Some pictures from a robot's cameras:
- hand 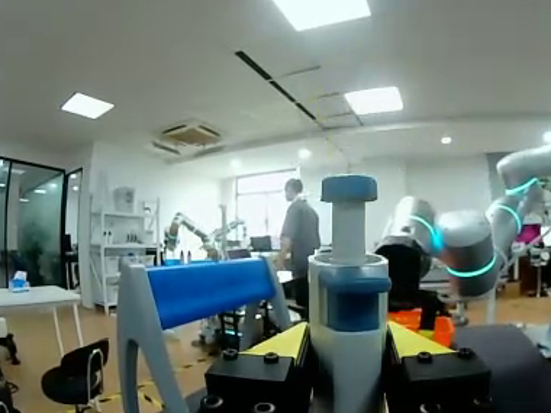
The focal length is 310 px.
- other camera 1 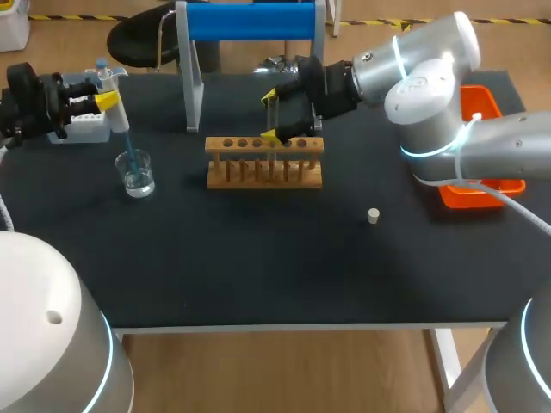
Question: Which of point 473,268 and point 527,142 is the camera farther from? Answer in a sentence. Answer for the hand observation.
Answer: Point 527,142 is deeper.

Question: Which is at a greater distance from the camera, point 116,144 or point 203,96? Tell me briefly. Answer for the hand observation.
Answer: Point 116,144.

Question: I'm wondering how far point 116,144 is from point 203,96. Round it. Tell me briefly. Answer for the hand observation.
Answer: roughly 229 centimetres

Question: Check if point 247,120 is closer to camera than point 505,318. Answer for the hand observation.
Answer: No.

